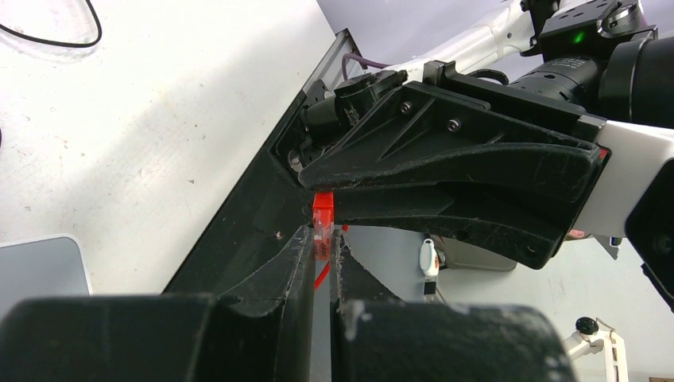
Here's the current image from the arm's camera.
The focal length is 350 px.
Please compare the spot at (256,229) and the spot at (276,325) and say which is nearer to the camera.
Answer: The spot at (276,325).
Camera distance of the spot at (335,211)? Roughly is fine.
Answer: 173 mm.
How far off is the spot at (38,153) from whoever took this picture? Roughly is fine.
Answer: About 225 mm from the camera.
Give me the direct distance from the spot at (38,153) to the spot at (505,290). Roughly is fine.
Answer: roughly 2501 mm
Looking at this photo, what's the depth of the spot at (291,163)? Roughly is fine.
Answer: Close to 441 mm.
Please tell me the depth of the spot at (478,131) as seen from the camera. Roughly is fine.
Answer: It's roughly 158 mm from the lens.
